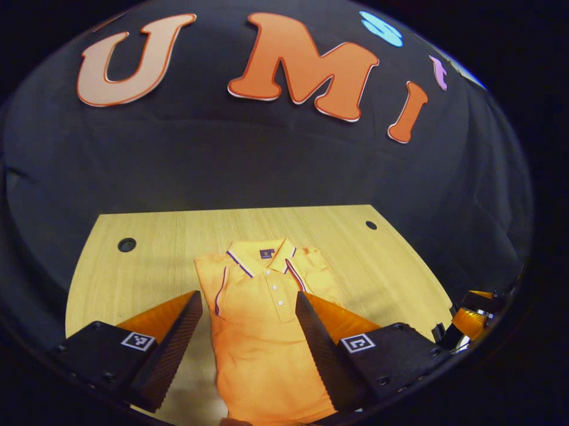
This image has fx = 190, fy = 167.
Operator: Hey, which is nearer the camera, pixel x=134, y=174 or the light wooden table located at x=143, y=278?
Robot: The light wooden table located at x=143, y=278
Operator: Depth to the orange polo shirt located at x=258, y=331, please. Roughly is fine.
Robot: 301 millimeters
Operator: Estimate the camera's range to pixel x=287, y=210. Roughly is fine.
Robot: 696 millimeters
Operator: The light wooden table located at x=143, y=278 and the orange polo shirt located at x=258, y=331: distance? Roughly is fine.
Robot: 295 millimeters
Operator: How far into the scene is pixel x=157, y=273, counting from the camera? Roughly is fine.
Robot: 351 millimeters
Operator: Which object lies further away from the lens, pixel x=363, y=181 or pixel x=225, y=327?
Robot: Pixel x=363, y=181
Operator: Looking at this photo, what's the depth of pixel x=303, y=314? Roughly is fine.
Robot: 128 millimeters
